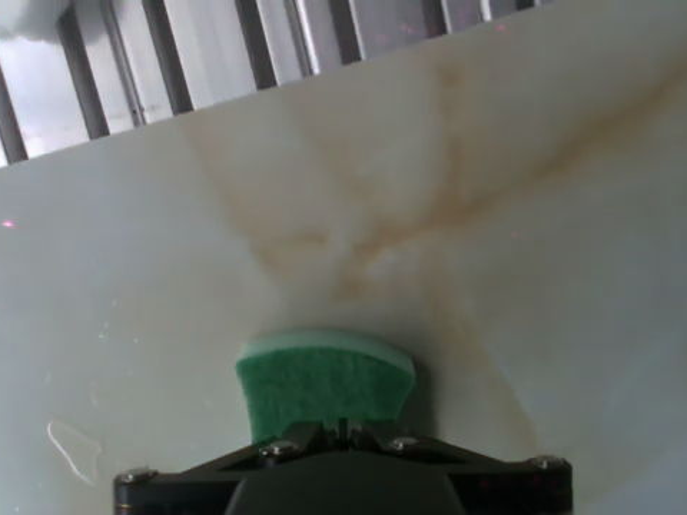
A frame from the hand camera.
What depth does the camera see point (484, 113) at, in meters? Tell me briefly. From the viewpoint of this photo, point (484, 113) is 0.291m away.
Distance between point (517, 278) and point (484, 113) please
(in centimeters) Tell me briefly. The 3D distance between point (517, 278) and point (484, 113) comes to 7.8cm.
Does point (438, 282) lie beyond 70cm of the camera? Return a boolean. False
